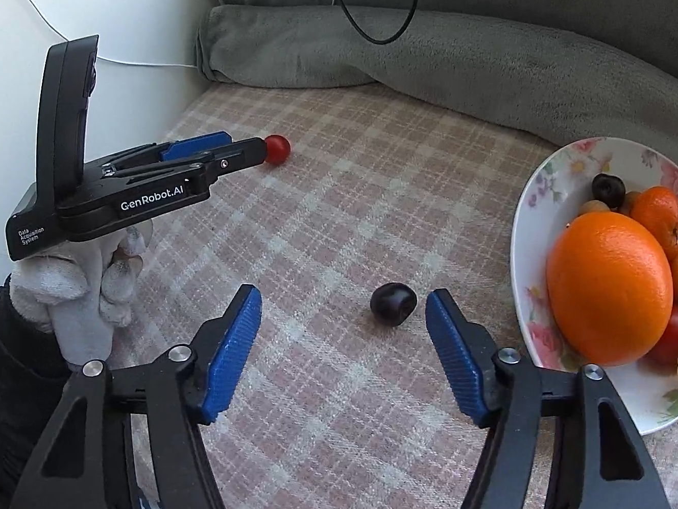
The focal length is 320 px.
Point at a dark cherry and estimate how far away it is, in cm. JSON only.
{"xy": [392, 303], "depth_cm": 15.5}
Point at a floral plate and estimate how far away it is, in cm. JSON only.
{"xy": [532, 206], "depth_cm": 14.8}
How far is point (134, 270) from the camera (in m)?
0.181
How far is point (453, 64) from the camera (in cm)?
20.6
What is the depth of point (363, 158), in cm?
23.9
